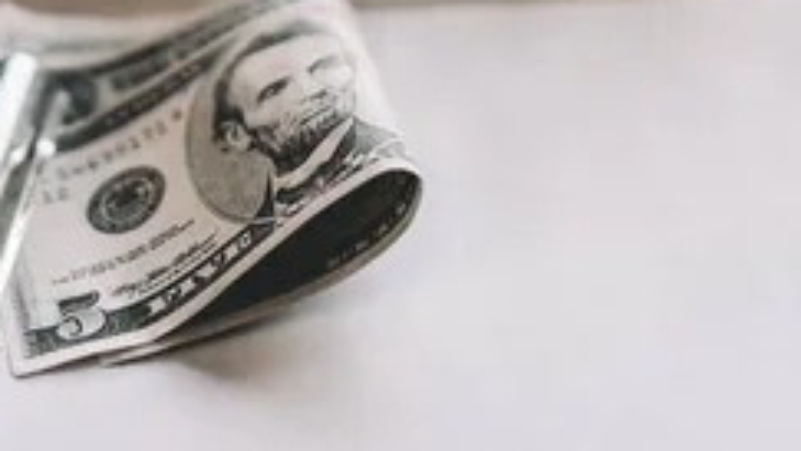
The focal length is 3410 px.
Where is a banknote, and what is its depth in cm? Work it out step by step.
Position in the image: (199, 166)
Edges: (1, 317), (364, 44)
Apparent size = sqrt((364 - 1)^2 + (317 - 44)^2) = 454 px
Actual size: about 7.4 cm
Depth = focal length * actual size / apparent size = 3410 * 7.4 / 454 = 55.6 cm
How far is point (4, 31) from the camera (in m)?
0.605
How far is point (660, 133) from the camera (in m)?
0.564
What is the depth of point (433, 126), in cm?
57.2
